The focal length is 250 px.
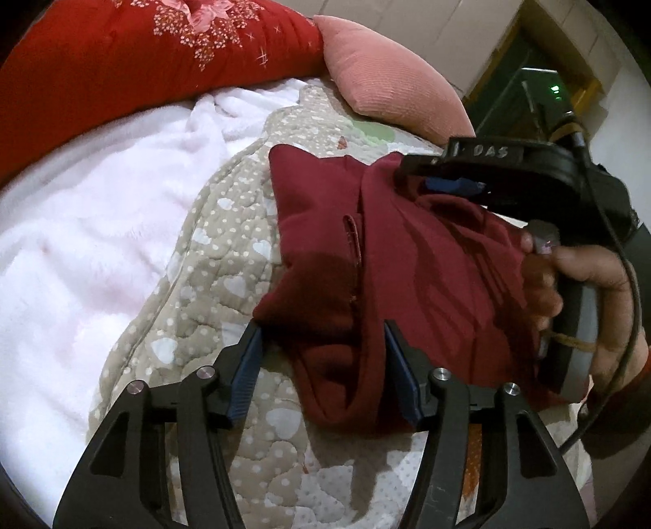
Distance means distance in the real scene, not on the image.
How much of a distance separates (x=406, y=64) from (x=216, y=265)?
1.527 feet

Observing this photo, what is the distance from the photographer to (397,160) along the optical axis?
0.763 ft

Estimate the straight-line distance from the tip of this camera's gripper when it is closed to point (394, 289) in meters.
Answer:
0.047

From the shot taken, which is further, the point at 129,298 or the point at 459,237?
the point at 459,237

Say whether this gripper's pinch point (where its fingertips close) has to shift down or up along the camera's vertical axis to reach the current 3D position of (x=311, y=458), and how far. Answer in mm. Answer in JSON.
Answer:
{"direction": "down", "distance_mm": 51}

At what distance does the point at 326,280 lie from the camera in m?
0.119

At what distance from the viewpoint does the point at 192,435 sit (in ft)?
0.160

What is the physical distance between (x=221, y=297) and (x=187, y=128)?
0.189m

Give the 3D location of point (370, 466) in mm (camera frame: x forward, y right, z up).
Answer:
(92, 23, -97)

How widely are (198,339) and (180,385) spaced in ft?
0.119

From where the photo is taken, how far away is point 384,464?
9.4cm

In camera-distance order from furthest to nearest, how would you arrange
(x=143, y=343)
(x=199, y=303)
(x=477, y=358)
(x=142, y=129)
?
(x=142, y=129) → (x=477, y=358) → (x=199, y=303) → (x=143, y=343)

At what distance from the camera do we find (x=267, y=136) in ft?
0.723

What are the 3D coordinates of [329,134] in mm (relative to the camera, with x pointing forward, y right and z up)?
(282, 9, 164)

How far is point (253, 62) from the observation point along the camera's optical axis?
0.867 ft

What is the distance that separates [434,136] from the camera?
437 mm

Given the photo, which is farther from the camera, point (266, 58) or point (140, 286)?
point (266, 58)

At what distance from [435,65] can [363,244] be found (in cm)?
209.6

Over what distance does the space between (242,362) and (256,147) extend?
0.186m

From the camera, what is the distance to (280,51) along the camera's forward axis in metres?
0.303

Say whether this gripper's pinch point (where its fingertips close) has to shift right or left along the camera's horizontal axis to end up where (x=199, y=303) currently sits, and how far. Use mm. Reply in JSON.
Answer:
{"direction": "left", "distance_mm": 59}

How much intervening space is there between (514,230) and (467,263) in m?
0.167

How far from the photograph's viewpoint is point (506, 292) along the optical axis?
0.182 metres

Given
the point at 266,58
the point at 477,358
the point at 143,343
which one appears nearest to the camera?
the point at 143,343

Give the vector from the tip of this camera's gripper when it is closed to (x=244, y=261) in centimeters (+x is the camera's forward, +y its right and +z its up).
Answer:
(0.7, -4.4, 3.8)

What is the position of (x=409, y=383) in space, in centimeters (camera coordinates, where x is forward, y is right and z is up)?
(7.7, 3.0, -4.1)

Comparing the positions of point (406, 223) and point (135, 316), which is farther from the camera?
point (406, 223)
